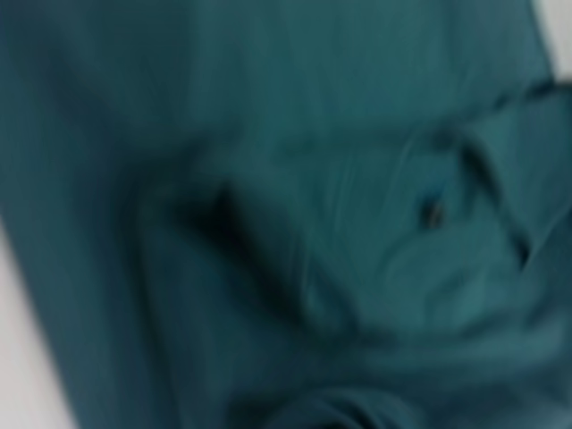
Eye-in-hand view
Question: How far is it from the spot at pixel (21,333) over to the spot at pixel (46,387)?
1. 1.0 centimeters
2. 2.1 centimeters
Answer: 2.

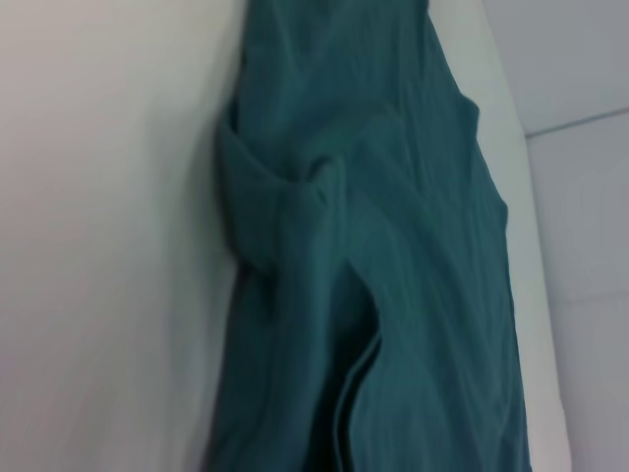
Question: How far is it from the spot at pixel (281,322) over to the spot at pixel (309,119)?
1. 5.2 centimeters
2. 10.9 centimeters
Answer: 2.

